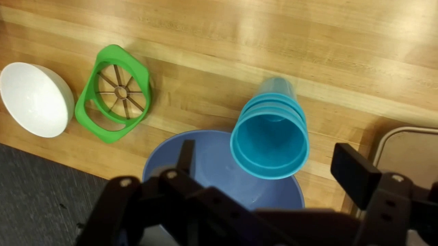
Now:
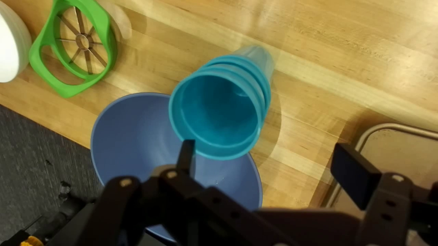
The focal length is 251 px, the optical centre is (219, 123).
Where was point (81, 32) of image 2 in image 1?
[119, 85]
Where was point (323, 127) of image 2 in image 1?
[344, 137]
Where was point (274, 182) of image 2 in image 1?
[306, 192]
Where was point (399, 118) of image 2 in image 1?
[409, 121]
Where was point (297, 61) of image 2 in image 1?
[313, 85]
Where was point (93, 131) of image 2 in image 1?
[146, 170]
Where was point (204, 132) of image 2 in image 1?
[256, 158]
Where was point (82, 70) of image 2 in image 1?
[120, 116]
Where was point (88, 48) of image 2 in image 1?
[126, 97]
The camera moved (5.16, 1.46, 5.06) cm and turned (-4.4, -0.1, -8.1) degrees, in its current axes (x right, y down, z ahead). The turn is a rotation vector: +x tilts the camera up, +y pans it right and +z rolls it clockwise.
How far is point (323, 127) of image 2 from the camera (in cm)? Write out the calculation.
In image 1: (344, 137)
Lens distortion: small
With the camera's turn undone = (344, 137) rotated by (4.4, 0.1, 8.1) degrees = (342, 135)
Shift in x = 342 - 323 = 19 px
Pixels from centre = 342 - 219 = 123 px
Depth = (focal length * move right - pixels from centre * move ahead) / shift = (251 * 5.16 - 123 * 5.06) / 19 = (1295.16 - 622.38) / 19 = 672.78 / 19 = 35.4 cm
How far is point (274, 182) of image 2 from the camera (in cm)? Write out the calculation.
In image 1: (306, 192)
Lens distortion: small
With the camera's turn undone = (306, 192) rotated by (4.4, 0.1, 8.1) degrees = (296, 183)
Shift in x = 296 - 274 = 22 px
Pixels from centre = 296 - 219 = 77 px
Depth = (focal length * move right - pixels from centre * move ahead) / shift = (251 * 5.16 - 77 * 5.06) / 22 = (1295.16 - 389.62) / 22 = 905.54 / 22 = 41.2 cm
